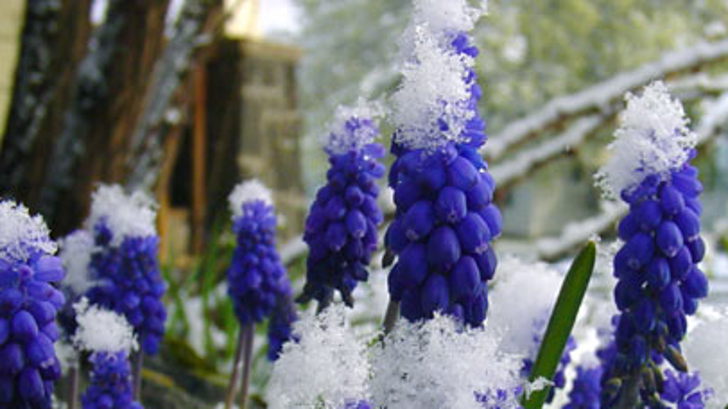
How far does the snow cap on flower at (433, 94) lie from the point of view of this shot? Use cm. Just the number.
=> 26.1
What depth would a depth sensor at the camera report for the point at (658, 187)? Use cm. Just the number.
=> 30.1
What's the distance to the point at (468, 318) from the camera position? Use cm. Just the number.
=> 27.9
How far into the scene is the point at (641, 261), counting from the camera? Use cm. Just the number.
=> 30.0
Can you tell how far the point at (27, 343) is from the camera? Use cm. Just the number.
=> 28.1
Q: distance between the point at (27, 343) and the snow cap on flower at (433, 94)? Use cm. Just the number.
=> 9.1
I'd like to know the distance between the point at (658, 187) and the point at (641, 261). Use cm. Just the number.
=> 1.6
